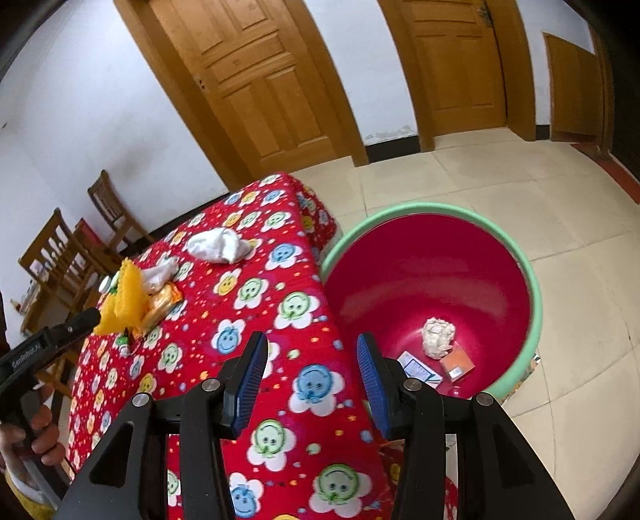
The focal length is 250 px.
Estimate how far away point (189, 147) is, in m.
1.367
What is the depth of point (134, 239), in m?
1.961
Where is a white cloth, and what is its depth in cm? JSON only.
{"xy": [219, 244], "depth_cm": 27.4}
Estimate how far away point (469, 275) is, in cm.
29.0
